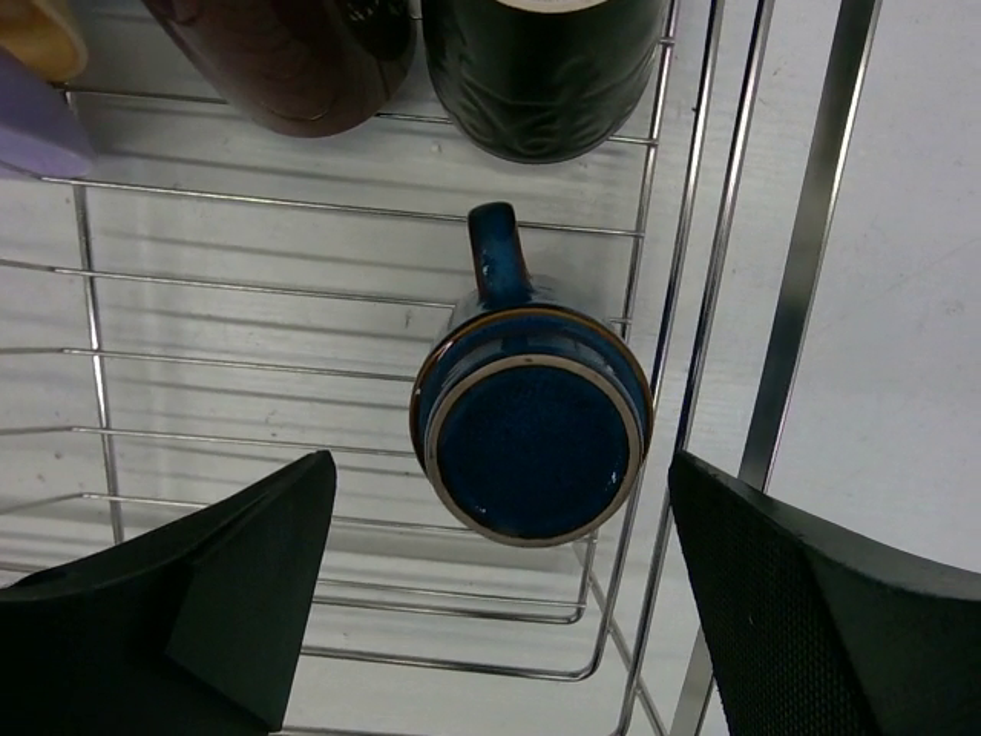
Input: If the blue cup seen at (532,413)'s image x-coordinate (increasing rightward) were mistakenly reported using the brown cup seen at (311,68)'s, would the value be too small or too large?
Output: too small
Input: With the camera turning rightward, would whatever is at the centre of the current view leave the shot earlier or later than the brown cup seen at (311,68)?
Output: later
